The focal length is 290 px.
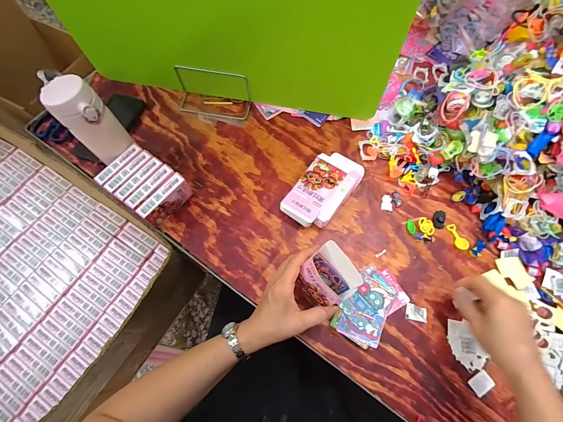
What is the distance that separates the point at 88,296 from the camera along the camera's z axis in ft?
1.997

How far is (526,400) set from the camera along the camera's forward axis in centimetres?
31.7

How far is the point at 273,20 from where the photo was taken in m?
0.738

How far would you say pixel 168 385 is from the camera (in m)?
0.354

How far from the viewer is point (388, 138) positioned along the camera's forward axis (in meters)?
0.566

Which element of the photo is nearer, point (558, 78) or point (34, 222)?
point (558, 78)

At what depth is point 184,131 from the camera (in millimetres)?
611

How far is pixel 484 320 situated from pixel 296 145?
0.418m

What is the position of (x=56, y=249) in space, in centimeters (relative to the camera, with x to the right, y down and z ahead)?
(-50.0, 8.6, 65.2)

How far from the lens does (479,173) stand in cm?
48.7

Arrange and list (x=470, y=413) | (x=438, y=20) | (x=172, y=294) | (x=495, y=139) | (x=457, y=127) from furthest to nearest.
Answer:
(x=438, y=20) → (x=172, y=294) → (x=457, y=127) → (x=495, y=139) → (x=470, y=413)

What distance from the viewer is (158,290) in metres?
0.501

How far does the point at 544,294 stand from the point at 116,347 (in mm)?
689

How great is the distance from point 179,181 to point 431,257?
1.467ft

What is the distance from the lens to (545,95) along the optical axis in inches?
17.33

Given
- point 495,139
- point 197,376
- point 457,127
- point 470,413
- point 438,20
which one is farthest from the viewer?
point 438,20

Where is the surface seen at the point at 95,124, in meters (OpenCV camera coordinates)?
(-0.282, -0.132, 0.445)

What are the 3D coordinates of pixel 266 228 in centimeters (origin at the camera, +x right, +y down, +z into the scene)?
(-2.7, 3.2, 52.8)

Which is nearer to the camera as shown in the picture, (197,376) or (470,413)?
(197,376)

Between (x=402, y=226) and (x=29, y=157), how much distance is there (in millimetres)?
882

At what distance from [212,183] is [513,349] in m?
0.508

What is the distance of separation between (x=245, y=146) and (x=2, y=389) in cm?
65.0

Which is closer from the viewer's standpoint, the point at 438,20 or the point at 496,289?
the point at 496,289
